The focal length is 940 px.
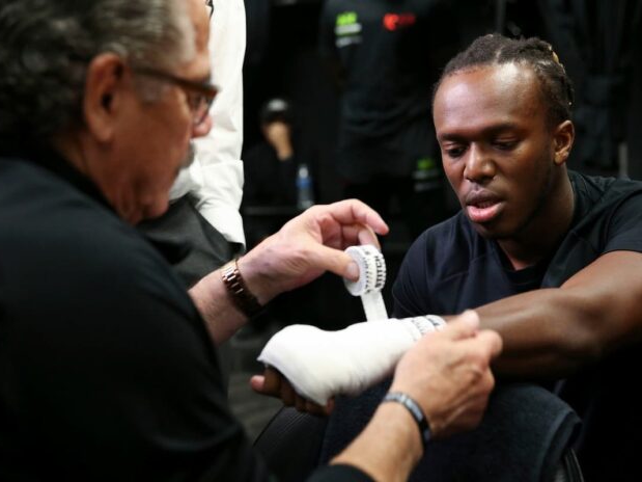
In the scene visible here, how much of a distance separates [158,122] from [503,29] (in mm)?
3458

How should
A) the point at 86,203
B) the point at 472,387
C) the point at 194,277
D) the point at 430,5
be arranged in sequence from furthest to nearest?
the point at 430,5, the point at 194,277, the point at 472,387, the point at 86,203

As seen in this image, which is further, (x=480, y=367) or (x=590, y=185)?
(x=590, y=185)

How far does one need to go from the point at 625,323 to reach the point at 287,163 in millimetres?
3990

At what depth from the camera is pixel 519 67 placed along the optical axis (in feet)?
5.81

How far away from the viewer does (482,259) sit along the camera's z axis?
1.82m

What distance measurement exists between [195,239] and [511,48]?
70cm

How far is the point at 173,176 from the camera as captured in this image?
112 centimetres

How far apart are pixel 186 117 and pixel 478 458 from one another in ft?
1.82

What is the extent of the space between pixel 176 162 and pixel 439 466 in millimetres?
521

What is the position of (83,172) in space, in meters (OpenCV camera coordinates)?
(-0.25, -0.07, 1.00)

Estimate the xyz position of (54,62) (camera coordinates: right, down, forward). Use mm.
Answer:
(-265, -177, 941)

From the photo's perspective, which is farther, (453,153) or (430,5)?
(430,5)

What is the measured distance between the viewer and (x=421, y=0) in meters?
3.76

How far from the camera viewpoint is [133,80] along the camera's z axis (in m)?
0.99

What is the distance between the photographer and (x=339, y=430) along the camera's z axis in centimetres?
132

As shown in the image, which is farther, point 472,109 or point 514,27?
point 514,27

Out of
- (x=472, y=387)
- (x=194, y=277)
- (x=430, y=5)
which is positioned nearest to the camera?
(x=472, y=387)

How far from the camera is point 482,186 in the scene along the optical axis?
5.74 feet

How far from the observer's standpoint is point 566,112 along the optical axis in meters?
1.85

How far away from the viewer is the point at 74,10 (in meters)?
0.94

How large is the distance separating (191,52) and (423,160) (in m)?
2.82

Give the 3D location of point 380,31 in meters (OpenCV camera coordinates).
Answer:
(0.24, -0.85, 3.83)
